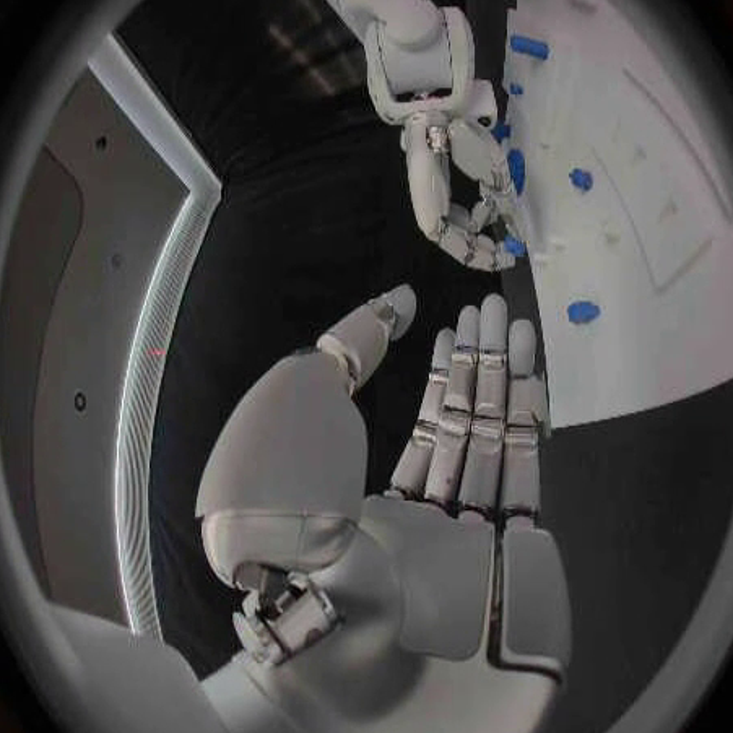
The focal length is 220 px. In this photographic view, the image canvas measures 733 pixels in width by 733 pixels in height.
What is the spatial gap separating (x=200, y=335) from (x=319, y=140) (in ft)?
4.05

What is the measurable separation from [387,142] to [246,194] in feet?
3.38

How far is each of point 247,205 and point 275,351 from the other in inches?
39.62

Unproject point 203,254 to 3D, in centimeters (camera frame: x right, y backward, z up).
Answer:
(-117.2, -127.8, 64.6)

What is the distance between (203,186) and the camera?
1.31 metres

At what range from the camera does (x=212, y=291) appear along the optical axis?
1.12m

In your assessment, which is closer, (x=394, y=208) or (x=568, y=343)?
(x=568, y=343)

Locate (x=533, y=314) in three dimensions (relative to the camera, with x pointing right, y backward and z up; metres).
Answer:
(0.226, -0.245, 0.058)

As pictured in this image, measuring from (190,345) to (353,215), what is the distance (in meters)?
1.07

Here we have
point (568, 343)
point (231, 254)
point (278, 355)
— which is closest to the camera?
point (568, 343)

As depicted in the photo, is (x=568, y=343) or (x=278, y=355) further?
(x=278, y=355)

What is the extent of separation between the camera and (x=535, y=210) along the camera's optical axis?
7.64 inches

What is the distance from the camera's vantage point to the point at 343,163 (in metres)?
1.05

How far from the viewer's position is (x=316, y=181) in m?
1.07

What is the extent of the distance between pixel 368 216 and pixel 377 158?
375 millimetres

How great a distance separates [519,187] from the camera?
22.7cm

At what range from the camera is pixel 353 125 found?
110.7 centimetres

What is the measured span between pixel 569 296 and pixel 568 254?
33mm

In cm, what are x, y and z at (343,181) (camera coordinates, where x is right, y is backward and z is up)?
(-12.6, -100.6, 77.4)

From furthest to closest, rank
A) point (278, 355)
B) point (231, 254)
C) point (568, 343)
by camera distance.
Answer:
1. point (231, 254)
2. point (278, 355)
3. point (568, 343)

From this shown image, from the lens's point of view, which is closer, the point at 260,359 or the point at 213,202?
the point at 260,359

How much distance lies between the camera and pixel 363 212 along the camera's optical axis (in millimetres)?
913

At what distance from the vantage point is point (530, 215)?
0.681ft
